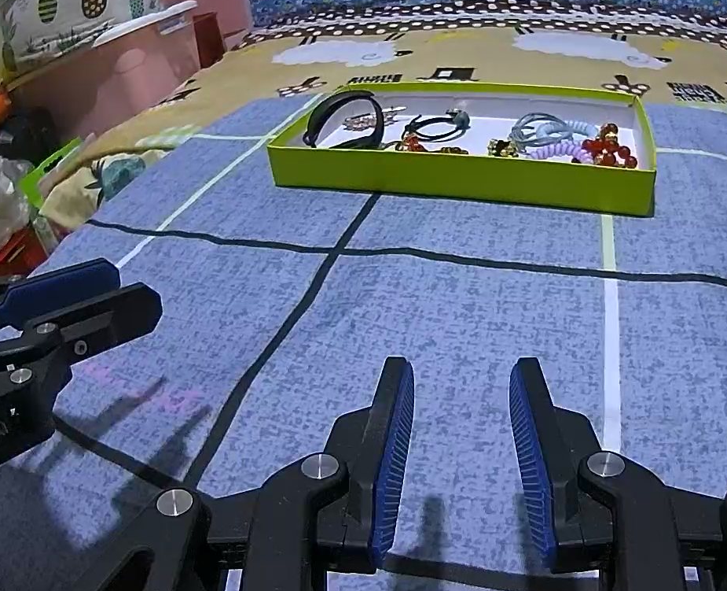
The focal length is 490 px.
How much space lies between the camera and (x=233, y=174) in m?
0.406

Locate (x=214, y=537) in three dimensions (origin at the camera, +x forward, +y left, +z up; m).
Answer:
(0.073, 0.027, -0.041)

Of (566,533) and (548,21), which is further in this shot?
(548,21)

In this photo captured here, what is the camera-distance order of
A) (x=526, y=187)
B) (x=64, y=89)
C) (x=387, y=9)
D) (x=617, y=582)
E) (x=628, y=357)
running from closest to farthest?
(x=617, y=582) → (x=628, y=357) → (x=526, y=187) → (x=64, y=89) → (x=387, y=9)

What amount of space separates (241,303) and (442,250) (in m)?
0.117

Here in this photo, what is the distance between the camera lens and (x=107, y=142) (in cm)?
76.0

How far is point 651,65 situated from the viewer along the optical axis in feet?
2.388

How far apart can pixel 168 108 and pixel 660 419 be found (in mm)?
932

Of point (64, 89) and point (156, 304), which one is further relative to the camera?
point (64, 89)

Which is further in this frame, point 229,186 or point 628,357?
point 229,186

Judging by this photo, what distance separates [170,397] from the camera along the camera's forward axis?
0.720ft

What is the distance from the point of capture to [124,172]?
0.705 metres

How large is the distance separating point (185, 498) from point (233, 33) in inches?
68.36

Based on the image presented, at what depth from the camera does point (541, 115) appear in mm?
361

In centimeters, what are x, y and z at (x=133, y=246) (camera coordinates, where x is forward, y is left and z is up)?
(33.7, 17.6, 3.2)

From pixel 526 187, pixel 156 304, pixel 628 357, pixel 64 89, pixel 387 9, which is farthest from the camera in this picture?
pixel 387 9

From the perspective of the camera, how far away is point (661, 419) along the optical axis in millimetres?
163

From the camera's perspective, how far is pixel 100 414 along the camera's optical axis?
21.5 centimetres

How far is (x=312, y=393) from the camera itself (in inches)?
8.28

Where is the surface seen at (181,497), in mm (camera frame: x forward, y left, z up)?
(74, 33, -35)

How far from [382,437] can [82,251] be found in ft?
1.134

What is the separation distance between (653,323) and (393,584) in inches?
6.47

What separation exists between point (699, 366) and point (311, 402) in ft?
0.566
